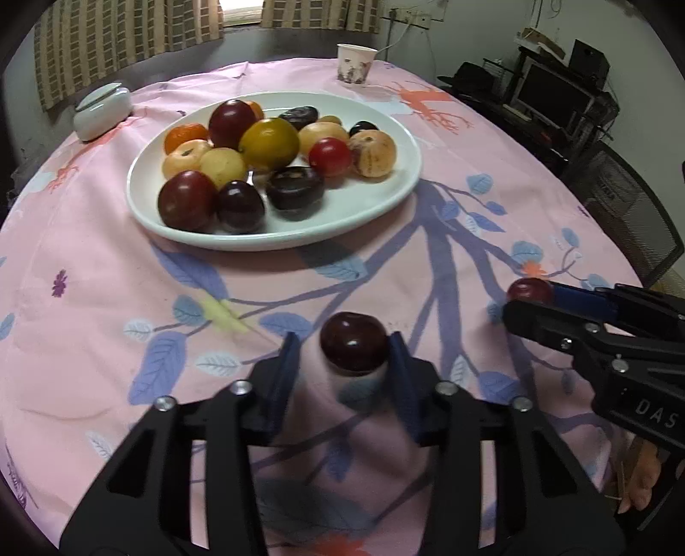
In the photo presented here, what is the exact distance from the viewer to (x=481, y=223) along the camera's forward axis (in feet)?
0.666

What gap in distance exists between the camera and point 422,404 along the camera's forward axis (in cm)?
7.4

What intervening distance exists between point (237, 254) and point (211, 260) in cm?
1.8

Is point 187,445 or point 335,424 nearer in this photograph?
point 187,445

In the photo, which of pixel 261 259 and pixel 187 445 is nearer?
pixel 187 445

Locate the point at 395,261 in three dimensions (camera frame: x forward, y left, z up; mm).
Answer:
(169, -34, 6)

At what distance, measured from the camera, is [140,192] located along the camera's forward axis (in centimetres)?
15.2

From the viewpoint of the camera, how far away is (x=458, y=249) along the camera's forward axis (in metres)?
0.181

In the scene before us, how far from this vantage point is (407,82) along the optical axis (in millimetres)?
440

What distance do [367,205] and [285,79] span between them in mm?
418

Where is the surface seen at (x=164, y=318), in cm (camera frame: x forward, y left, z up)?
(12.5, 10.3, -2.7)

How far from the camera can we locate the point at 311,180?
16.4 centimetres

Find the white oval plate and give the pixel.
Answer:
(372, 205)

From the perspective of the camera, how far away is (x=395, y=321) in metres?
0.144

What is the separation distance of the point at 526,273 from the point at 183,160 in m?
0.284

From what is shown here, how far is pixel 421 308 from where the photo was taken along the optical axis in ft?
0.492

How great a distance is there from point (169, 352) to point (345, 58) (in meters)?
0.491

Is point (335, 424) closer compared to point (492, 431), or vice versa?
point (492, 431)
